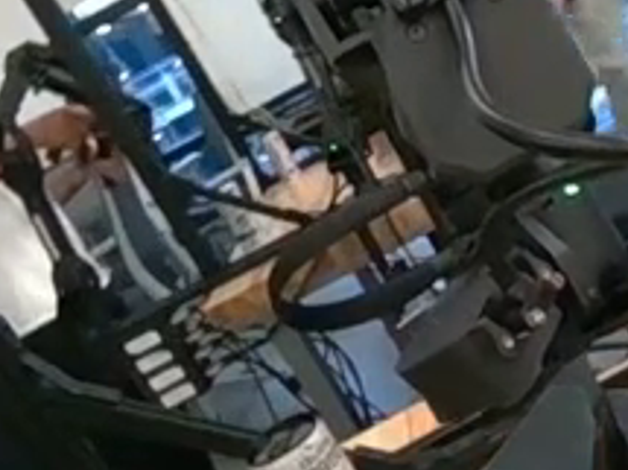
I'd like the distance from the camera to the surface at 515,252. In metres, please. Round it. The surface at 515,252 sits about 0.34 m away.
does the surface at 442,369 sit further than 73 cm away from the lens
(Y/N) N
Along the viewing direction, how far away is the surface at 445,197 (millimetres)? 342 mm from the camera.
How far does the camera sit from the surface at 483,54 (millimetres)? It's 327 mm away.
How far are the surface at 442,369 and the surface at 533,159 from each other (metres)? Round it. That's roughly 0.08 m.
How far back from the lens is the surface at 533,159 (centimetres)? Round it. It's about 33 cm away.
